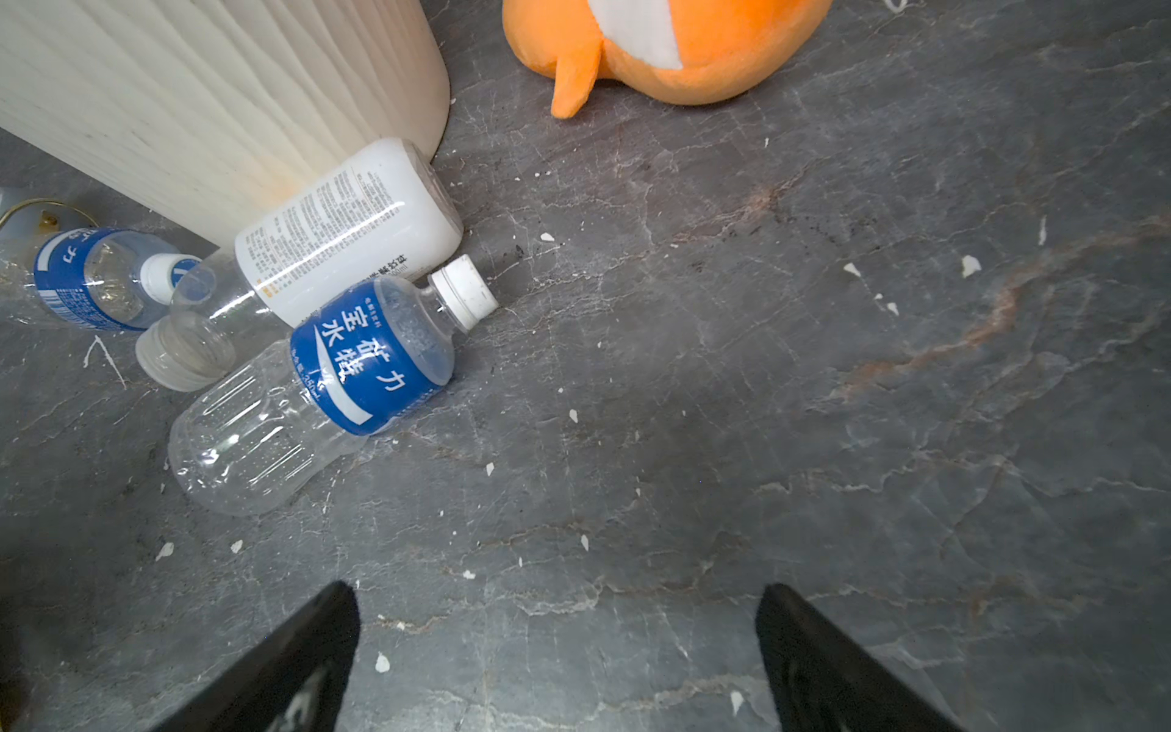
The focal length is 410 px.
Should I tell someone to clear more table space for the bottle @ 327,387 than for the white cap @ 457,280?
yes

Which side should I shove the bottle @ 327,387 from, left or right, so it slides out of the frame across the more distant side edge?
left

